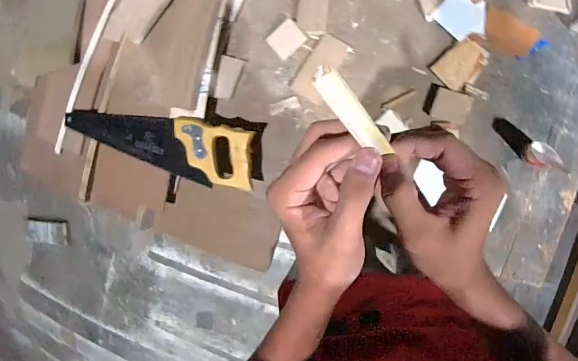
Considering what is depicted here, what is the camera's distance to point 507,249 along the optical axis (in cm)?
62.6

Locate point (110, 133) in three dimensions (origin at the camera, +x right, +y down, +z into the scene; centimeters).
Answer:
(-32.7, -7.8, 68.1)

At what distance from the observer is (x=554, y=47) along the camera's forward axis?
1.914ft

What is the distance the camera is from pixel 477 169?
0.791ft

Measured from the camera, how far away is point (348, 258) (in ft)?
0.88

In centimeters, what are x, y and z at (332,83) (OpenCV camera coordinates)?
(2.2, -5.2, 21.3)

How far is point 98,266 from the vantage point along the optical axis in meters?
1.44

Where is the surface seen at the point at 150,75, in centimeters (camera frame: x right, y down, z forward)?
(-24.0, -17.0, 64.6)

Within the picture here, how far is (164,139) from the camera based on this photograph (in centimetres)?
65.5

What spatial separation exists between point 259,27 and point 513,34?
44.8 cm

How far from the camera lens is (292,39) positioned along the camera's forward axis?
65.1 centimetres

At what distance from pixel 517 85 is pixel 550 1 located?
0.17m

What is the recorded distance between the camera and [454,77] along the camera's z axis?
617 millimetres

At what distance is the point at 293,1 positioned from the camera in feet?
2.14

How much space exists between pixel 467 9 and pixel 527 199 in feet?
1.14

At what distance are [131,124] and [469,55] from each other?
596 mm
